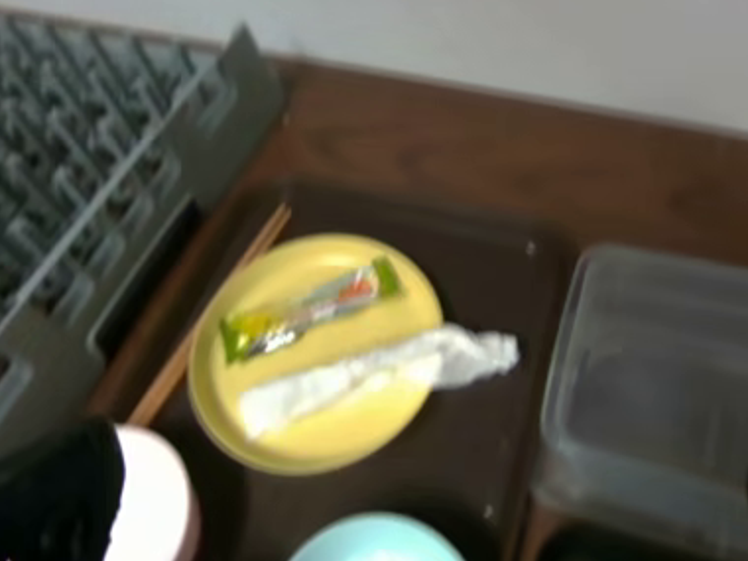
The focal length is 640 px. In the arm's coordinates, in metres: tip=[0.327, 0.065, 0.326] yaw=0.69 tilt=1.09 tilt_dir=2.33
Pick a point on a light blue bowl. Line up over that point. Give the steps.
Light blue bowl: pixel (369, 534)
Going straight down, the gripper lands: below the picture
Gap right in the picture ≈ -0.075 m
Gap up in the picture ≈ 0.062 m
Picture right, in the arm's axes = (cos(yaw), sin(yaw)) = (cos(0.69), sin(0.69)) = (0.771, 0.637)
Picture up, in the arm's axes = (-sin(yaw), cos(yaw)) = (-0.637, 0.771)
Move = gap right × picture right + gap up × picture up = -0.075 × (0.771, 0.637) + 0.062 × (-0.637, 0.771) = (-0.097, 0.000) m
Target = tip + move = (0.327, 0.065) + (-0.097, 0.000) = (0.230, 0.065) m
Distance to move = √((-0.097)² + 0.000²) = 0.097 m
Lined up before the move (within 0.02 m)? 0.097 ≥ 0.02, so no
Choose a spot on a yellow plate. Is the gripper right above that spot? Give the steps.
Yellow plate: pixel (335, 437)
Going straight down, the gripper lands: below the picture
Gap right in the picture ≈ -0.105 m
Gap up in the picture ≈ 0.127 m
Picture right, in the arm's axes = (cos(yaw), sin(yaw)) = (cos(0.69), sin(0.69)) = (0.771, 0.637)
Picture up, in the arm's axes = (-sin(yaw), cos(yaw)) = (-0.637, 0.771)
Move = gap right × picture right + gap up × picture up = -0.105 × (0.771, 0.637) + 0.127 × (-0.637, 0.771) = (-0.162, 0.031) m
Target = tip + move = (0.327, 0.065) + (-0.162, 0.031) = (0.165, 0.096) m
Distance to move = √((-0.162)² + 0.031²) = 0.165 m
Lined up (within 0.02 m)? 0.165 ≥ 0.02, so no
